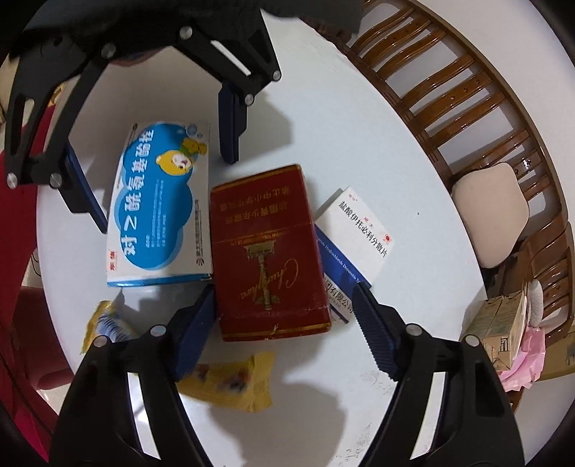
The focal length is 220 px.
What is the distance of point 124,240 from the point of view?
9.1cm

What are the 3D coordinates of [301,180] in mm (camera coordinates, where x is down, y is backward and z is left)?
(-25, -108, -7)

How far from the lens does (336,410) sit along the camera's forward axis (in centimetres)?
11.9

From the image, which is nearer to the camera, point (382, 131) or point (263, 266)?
point (263, 266)

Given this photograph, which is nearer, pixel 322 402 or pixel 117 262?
pixel 117 262

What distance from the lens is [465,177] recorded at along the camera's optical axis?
646 mm

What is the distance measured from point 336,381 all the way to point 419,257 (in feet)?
0.48

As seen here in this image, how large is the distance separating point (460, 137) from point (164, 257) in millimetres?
1215

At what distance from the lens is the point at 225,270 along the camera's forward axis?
103 millimetres

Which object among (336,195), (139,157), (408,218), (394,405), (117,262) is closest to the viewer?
(394,405)

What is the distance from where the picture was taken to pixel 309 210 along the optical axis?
104mm

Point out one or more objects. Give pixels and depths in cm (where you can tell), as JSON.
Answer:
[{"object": "pale cushioned seat", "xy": [490, 212]}, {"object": "blue-and-white cartoon-bear box", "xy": [158, 212], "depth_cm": 10.2}, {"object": "round white counter", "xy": [359, 143], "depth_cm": 22.0}, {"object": "flat dark-red cardboard box", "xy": [266, 251], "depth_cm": 10.2}]

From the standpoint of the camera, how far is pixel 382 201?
201 mm

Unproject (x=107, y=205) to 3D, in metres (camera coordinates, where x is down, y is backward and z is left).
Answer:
(-0.017, -0.110, 0.120)

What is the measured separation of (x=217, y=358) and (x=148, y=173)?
11.4 cm

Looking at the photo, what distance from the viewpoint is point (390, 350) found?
6.5 centimetres

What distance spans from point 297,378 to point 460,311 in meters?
0.23

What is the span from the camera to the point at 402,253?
189 mm
